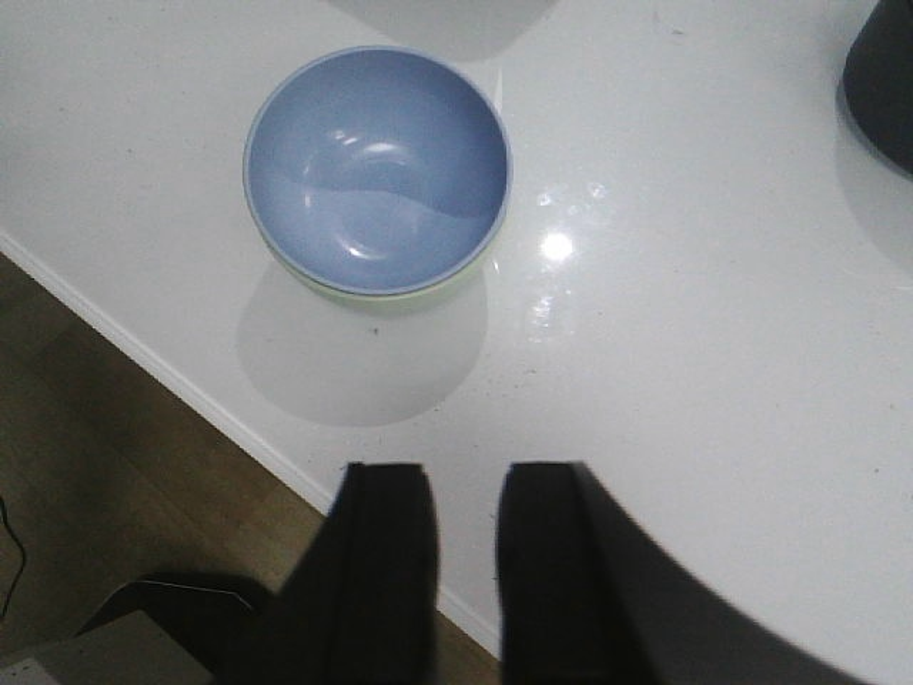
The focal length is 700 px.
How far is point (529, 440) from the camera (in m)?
0.373
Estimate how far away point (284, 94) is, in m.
0.367
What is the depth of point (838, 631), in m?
0.333
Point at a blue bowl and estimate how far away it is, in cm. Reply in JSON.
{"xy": [378, 157], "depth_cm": 41.9}
